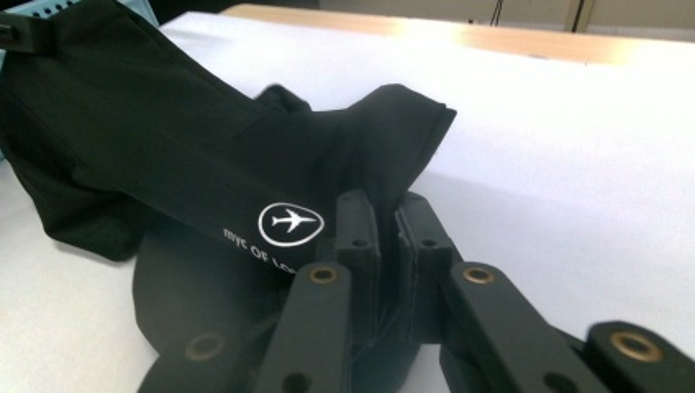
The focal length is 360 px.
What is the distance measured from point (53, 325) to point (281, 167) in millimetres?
169

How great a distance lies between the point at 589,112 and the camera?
9.91 inches

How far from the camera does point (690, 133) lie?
222 millimetres

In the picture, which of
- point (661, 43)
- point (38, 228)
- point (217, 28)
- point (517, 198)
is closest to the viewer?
point (517, 198)

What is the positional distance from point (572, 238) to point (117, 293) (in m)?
0.259

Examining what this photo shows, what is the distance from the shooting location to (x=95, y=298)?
211 mm

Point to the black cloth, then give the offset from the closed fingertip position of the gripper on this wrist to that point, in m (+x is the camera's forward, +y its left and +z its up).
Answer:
(189, 156), offset (0.070, 0.090, 0.027)

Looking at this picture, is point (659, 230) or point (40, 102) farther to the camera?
point (40, 102)

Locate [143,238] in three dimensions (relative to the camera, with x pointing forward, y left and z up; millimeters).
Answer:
(219, 126, -26)

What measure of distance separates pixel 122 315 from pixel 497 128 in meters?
0.269

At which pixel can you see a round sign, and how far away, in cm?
(290, 223), 13.7 cm

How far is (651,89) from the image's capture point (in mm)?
258

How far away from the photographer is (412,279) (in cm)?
7.9

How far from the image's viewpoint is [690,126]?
22.5 cm

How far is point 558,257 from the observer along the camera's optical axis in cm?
17.9

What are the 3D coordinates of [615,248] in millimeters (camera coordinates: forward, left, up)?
(178, -135, -26)

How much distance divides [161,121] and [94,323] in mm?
120

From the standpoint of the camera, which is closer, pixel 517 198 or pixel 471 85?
pixel 517 198

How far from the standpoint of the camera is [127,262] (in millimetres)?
227
